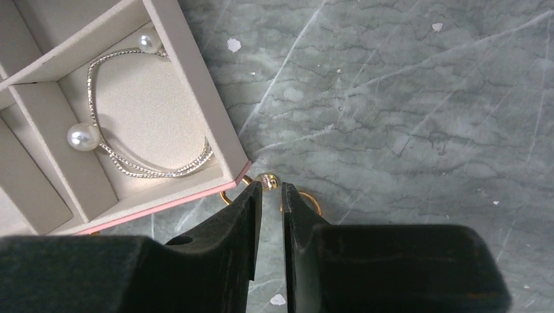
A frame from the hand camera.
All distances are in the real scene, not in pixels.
- Point [165, 85] is how far from point [49, 23]? Reply in plain English.
- approx 2.7 inches
- Point [417, 190] is how far from point [414, 177]? Reply in plain English.
- approx 0.3 inches
- Point [364, 142] is how far from point [240, 137]? Reply in plain English.
- approx 2.7 inches
- What's the camera depth reading for point [49, 23]? Reply in plain English.
- About 5.8 inches from the camera.
- Could you estimate how far point [307, 87] is from the camera? Reply in plain English.
- 5.7 inches from the camera.
- How far away from the viewer does point [364, 142] sit? Reply in plain English.
- Roughly 5.9 inches from the viewpoint.
- Is point [240, 137] nearer than 2.7 inches to the camera or not?
- No.
- i need the depth for point [414, 177]
Reply in plain English.
- Roughly 5.9 inches.
